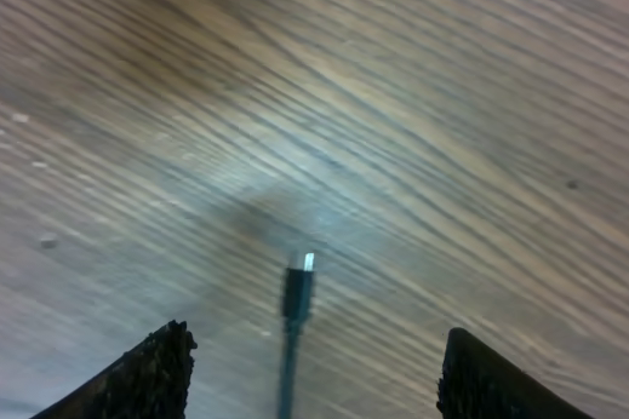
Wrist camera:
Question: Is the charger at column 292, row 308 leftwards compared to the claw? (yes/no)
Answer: Yes

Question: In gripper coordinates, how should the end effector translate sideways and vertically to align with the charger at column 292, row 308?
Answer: Left by 1.3 cm, down by 3.7 cm

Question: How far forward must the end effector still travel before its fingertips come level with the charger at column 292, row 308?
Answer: About 5.9 cm

